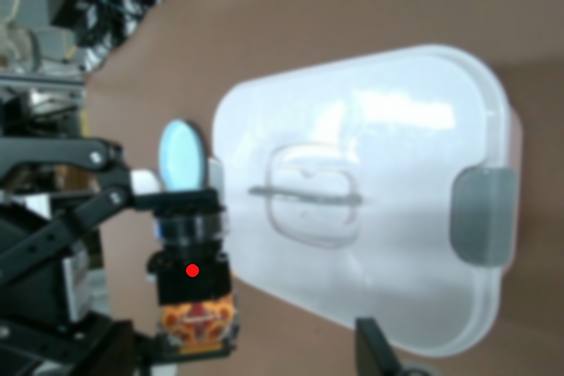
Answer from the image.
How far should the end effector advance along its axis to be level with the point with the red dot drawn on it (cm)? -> 1.1
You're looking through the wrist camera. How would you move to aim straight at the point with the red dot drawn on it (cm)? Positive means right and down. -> [-2.5, -2.1]
